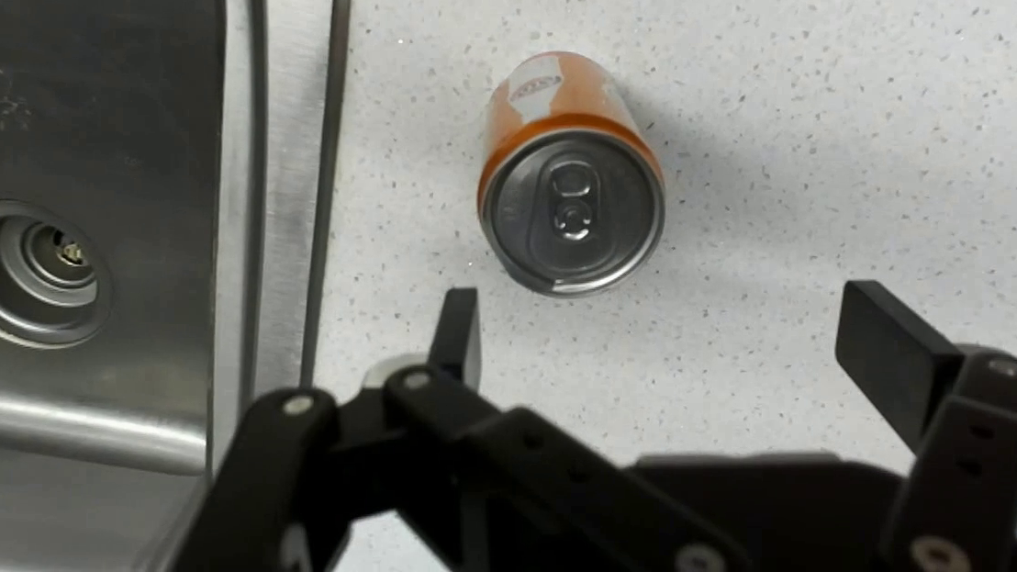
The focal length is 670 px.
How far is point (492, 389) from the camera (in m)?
0.351
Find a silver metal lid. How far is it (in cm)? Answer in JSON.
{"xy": [574, 212], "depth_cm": 19.5}
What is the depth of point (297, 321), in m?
0.329
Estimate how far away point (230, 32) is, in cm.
27.6
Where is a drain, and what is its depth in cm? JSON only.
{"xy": [27, 274], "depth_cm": 50.4}
